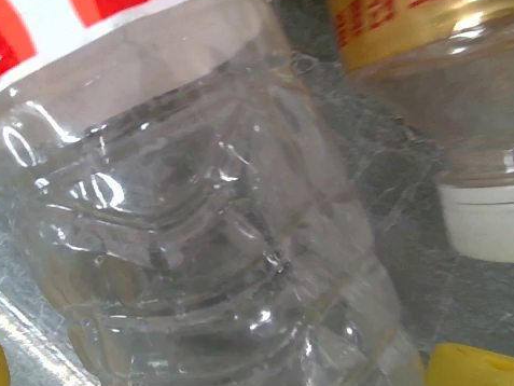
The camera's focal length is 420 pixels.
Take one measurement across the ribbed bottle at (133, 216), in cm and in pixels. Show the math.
Actual size: about 9.3 cm
Endpoints: (32, 270), (319, 119)
Size in the image = sqrt((319 - 32)^2 + (270 - 119)^2) = 324 px
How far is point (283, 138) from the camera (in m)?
0.113
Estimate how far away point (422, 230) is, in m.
0.127
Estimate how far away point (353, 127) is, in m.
0.123
